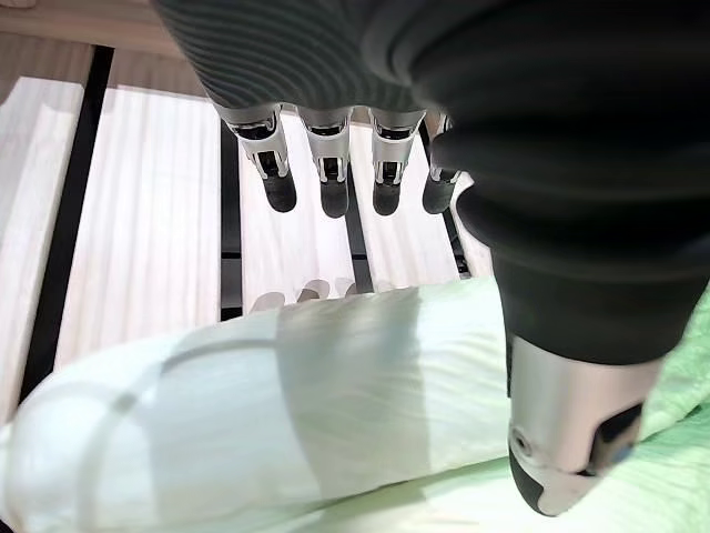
Input: Tell me which of pixel (574, 475) and pixel (72, 509) is more distant from the lens.
Output: pixel (72, 509)
Input: How far does pixel (130, 493) lie from the point of view of this shot? Give it in centimetres. Digits only.
Output: 10.0
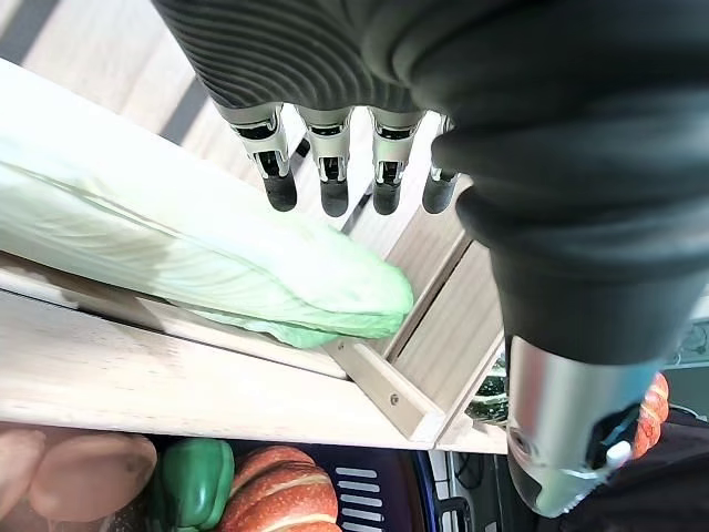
Input: Tell me which of pixel (157, 478) and pixel (572, 182) is more distant from the lens.
Output: pixel (157, 478)
Input: How far does pixel (267, 479) lie from the point of view of this shot? Give it in centimetres. Digits only.
Output: 33.8
